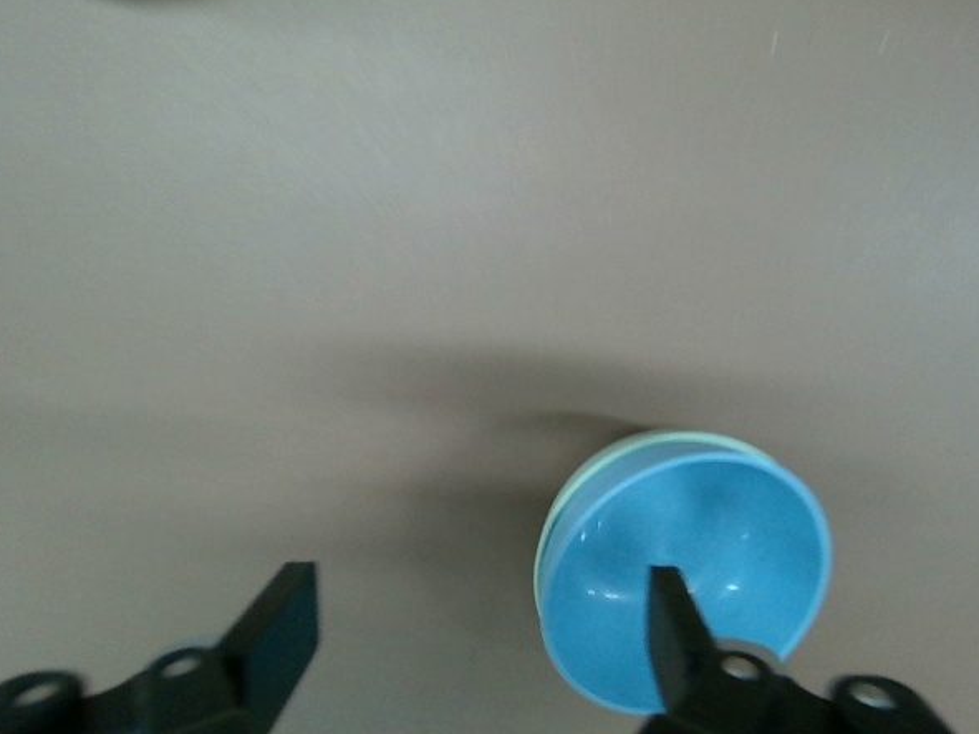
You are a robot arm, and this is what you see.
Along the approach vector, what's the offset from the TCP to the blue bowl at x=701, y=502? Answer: ~0.162 m
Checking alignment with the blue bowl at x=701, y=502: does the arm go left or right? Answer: Right
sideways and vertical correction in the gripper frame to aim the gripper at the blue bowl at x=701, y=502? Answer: Right 0.101 m / down 0.034 m
